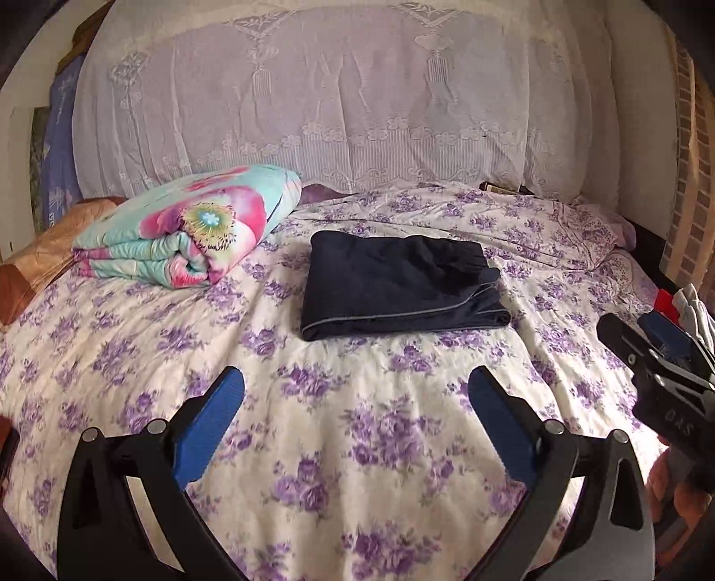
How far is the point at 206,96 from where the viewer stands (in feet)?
1.730

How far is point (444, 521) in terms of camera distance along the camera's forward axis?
0.130 m

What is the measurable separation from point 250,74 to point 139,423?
776 mm

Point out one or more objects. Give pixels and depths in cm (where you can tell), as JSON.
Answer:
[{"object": "lace curtain", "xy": [349, 103]}, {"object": "purple-flowered sheet", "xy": [357, 447], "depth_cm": 18.8}, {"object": "folded floral blanket", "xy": [196, 233], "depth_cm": 32.2}]

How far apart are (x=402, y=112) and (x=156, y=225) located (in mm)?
591

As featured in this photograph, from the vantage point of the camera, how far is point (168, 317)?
284mm

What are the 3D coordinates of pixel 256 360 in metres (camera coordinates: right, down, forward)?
(-0.100, 0.069, 0.262)

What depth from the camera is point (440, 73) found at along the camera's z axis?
0.497 metres

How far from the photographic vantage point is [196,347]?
0.820 ft

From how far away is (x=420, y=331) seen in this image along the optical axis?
0.310 meters

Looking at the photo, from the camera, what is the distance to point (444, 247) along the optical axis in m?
0.406

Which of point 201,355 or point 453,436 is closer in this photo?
point 453,436

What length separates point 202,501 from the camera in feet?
0.426

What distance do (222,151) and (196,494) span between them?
775 mm

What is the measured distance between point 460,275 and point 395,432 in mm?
235

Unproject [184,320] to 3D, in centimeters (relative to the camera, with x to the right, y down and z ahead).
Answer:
(-20.1, 3.3, 27.9)

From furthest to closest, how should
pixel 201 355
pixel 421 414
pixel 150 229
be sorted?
1. pixel 150 229
2. pixel 201 355
3. pixel 421 414

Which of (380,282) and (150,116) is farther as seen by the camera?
(150,116)
